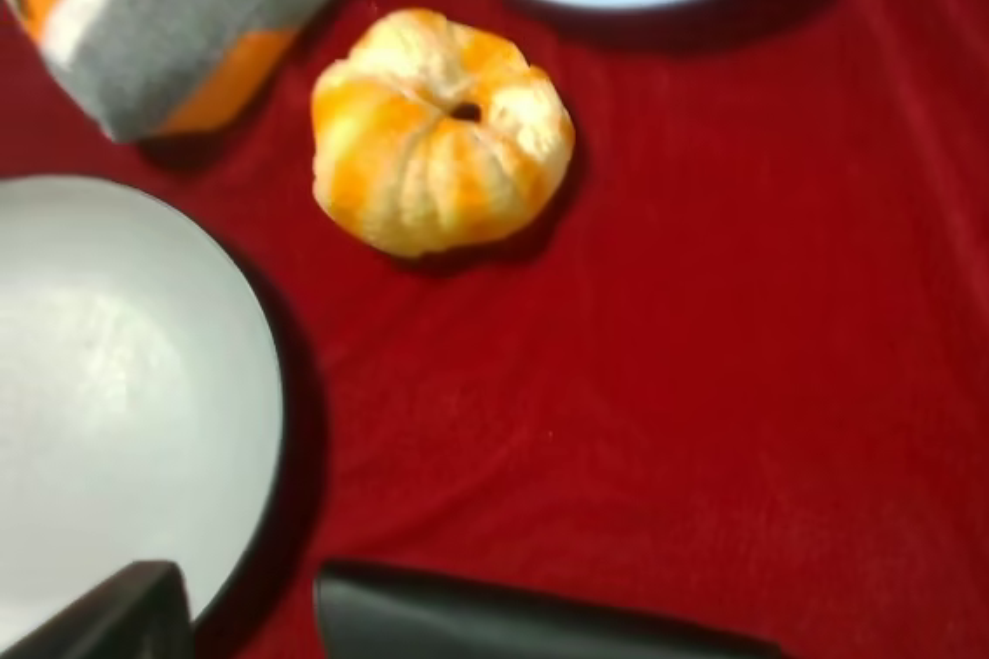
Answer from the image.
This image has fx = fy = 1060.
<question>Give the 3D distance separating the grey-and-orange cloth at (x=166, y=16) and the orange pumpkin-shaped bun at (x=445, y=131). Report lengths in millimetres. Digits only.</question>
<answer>129</answer>
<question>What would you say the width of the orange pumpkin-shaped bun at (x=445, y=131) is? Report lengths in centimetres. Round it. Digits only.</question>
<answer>10</answer>
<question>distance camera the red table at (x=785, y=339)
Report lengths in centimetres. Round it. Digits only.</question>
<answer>43</answer>
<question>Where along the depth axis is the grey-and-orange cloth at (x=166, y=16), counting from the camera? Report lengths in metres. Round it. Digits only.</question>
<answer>0.44</answer>
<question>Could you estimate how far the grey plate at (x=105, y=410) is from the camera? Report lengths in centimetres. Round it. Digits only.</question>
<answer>46</answer>
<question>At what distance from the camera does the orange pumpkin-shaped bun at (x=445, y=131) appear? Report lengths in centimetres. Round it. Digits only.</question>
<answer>43</answer>
